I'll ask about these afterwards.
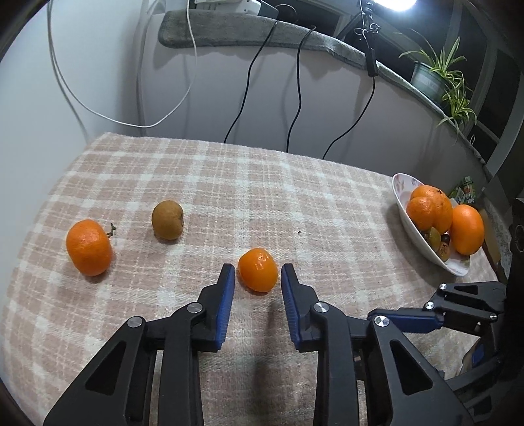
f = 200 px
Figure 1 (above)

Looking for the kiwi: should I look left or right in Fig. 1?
left
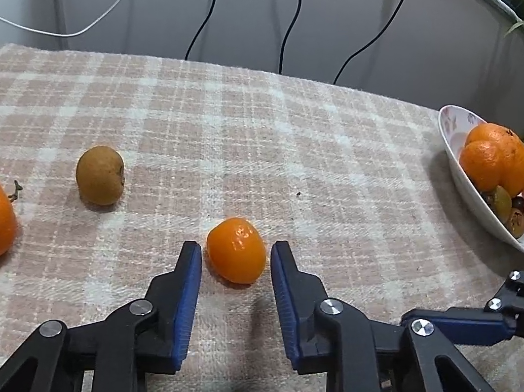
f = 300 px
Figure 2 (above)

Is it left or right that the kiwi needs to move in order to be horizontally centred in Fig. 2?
right
